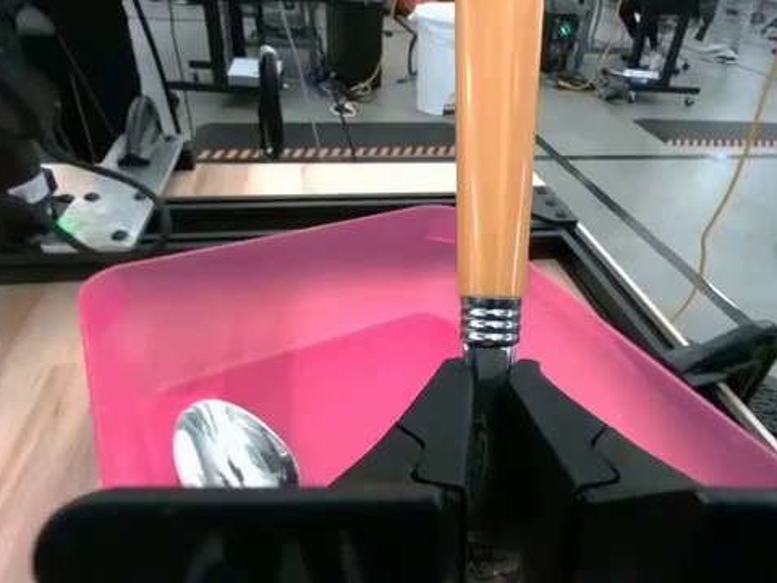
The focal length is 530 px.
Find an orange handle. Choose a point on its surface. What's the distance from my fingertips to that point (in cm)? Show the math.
Where the fingertips would meet: at (485, 384), depth ~ 10.9 cm
Orange handle: at (499, 25), depth ~ 11.0 cm
Forward = object depth - fingertip depth = 11.0 - 10.9 = 0.1 cm
Right of the fingertips ~ 0.3 cm
Down from the fingertips ~ -7.5 cm
Distance = sqrt(forward**2 + right**2 + down**2) = sqrt(0.1**2 + 0.3**2 + (-7.5)**2) = 7.5 cm
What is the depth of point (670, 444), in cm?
22.1
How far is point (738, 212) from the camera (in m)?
2.395
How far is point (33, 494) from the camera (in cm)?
21.1
